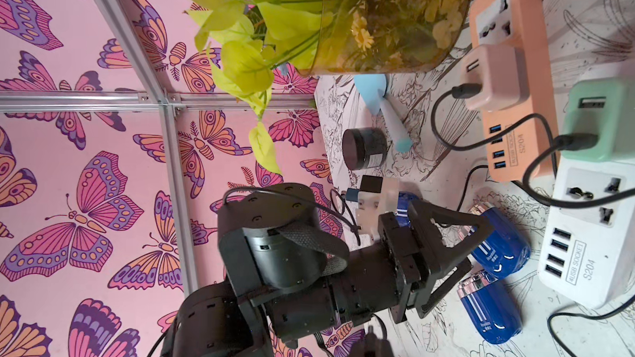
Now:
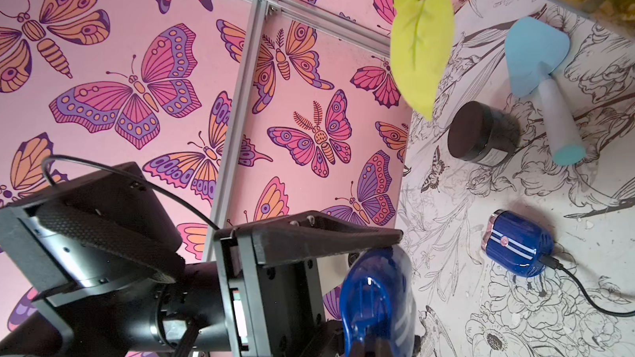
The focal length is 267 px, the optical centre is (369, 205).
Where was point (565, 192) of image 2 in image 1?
[415, 166]
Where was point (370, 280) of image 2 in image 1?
moved
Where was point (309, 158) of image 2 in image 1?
hidden
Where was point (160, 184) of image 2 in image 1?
[129, 293]
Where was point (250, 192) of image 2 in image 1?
[214, 264]
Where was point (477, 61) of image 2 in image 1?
[348, 96]
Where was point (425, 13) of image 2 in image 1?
[258, 134]
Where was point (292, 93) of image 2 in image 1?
[220, 168]
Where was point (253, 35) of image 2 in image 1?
[170, 136]
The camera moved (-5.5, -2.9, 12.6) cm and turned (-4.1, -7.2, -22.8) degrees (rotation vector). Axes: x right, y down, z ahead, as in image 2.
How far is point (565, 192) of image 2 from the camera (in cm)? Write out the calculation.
Match in image 1: (415, 166)
Lens distortion: small
With the camera's turn undone = (415, 166) rotated by (4.1, 7.2, 22.8) degrees = (466, 174)
Parallax in x = 466 − 565 = -99 px
Pixels from centre = 466 − 369 = 97 px
Depth = (focal length × move right − pixels from centre × move ahead) / parallax = (267 × (-5.5) − 97 × 12.6) / (-99) = (-1468.5 − 1222.2) / (-99) = -2690.7 / (-99) = 27.2 cm
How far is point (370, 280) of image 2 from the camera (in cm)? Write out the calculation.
Match in image 1: it moved, so can't triangulate
Depth by eye ≈ 12.0 cm
